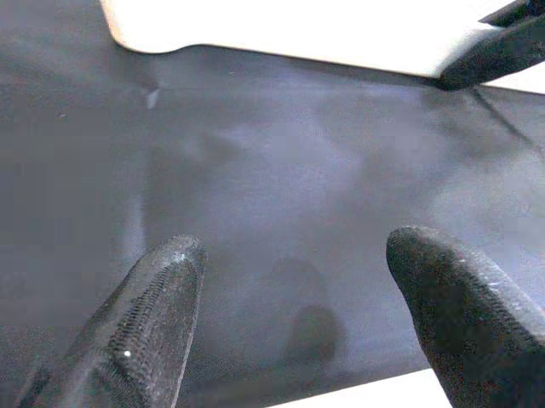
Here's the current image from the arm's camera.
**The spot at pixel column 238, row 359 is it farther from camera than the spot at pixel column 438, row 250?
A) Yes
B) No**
A)

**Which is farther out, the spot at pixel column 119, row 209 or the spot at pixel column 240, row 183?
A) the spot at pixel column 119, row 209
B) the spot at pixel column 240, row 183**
B)

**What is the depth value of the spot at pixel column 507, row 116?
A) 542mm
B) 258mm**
B)

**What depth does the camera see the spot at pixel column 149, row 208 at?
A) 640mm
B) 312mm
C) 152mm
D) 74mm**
C)

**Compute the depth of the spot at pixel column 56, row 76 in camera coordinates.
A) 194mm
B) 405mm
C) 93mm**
A)

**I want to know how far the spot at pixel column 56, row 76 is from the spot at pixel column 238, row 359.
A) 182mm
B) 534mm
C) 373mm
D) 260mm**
A)

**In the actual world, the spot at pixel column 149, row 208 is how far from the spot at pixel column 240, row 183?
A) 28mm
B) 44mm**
B)

